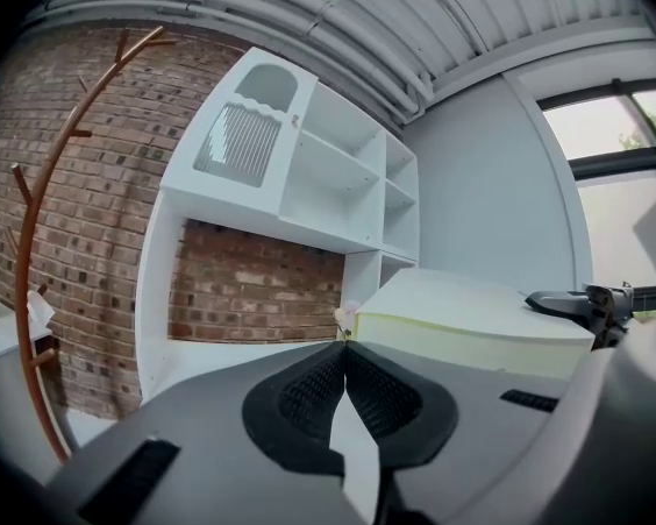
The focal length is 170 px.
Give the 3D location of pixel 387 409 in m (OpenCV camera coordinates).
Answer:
(0.028, 0.072, 0.069)

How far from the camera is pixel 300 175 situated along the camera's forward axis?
29.91 inches

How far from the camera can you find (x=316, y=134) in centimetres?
82.3

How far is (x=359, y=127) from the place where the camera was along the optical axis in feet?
2.459

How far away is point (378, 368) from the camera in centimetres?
7.9

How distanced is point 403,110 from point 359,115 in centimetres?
88.2

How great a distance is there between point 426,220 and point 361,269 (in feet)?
2.451

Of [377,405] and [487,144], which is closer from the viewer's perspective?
[377,405]

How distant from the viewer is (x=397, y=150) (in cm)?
85.4

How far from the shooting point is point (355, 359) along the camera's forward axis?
0.098m

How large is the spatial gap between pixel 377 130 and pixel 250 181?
2.413 ft

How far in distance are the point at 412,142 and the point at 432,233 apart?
91.2 cm

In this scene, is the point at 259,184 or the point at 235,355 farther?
the point at 235,355

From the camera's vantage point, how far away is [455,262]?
3.044 ft

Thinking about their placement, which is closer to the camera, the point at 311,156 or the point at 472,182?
the point at 311,156

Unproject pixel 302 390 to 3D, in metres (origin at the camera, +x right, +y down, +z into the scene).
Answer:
(-0.012, 0.059, 0.072)

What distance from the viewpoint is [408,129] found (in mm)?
1326
